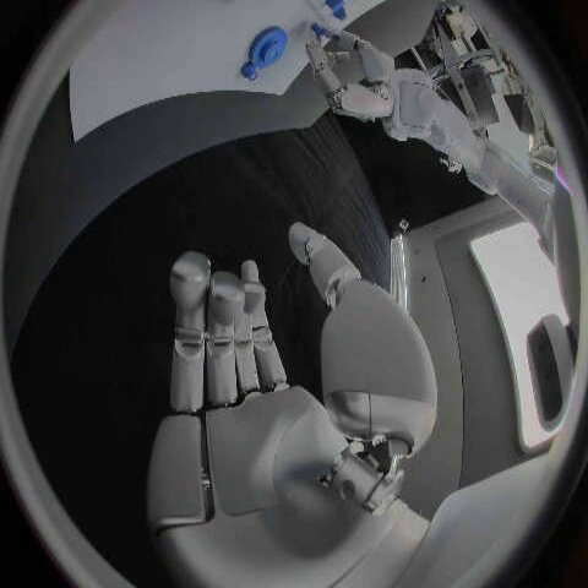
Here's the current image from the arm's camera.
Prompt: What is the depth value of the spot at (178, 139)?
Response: ~7.6 in

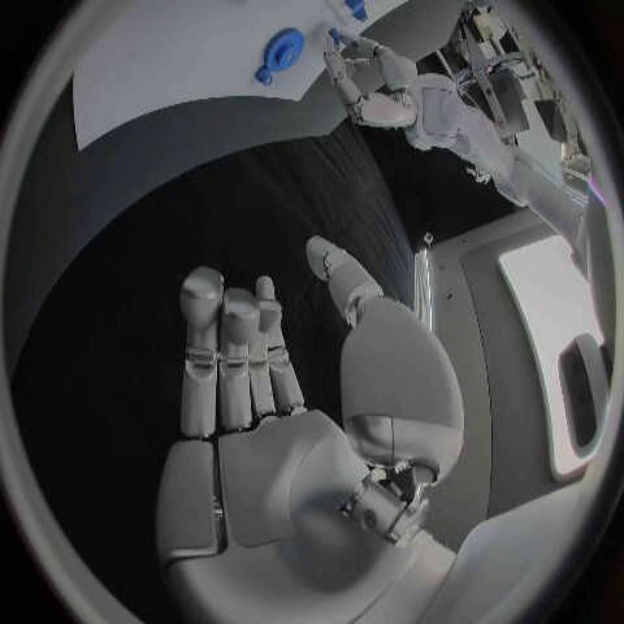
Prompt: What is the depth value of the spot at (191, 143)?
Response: ~7.5 in

